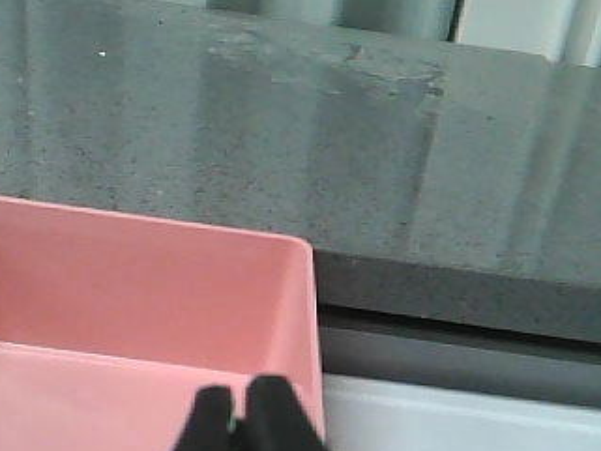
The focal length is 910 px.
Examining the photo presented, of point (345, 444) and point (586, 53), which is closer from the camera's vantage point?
point (345, 444)

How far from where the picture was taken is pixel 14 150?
25.24 inches

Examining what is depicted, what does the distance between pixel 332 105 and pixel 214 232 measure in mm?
336

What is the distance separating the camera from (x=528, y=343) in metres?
0.623

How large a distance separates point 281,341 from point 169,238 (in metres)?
0.092

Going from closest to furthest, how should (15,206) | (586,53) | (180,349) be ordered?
(15,206) < (180,349) < (586,53)

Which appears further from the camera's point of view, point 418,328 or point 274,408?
point 418,328

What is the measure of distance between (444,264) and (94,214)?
0.219 meters

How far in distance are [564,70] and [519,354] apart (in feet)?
1.961

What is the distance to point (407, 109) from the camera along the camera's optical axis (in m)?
0.879

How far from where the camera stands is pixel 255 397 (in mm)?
109

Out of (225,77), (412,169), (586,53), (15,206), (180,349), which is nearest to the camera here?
(15,206)

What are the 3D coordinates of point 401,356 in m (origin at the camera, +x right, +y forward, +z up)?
(0.067, 0.619, -0.087)

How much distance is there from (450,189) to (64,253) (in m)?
0.300

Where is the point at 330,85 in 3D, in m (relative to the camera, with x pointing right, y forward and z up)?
(0.030, 0.923, 0.142)

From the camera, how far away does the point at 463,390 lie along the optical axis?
630 mm

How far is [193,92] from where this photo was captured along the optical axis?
32.63 inches

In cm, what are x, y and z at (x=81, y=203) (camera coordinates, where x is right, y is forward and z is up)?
(-14.0, 57.9, 1.4)

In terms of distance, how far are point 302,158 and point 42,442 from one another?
31.0cm

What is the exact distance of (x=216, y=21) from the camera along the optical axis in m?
1.103

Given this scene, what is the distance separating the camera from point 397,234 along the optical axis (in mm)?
612

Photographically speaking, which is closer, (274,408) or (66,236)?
(274,408)

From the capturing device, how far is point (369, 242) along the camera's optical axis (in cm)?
59.3
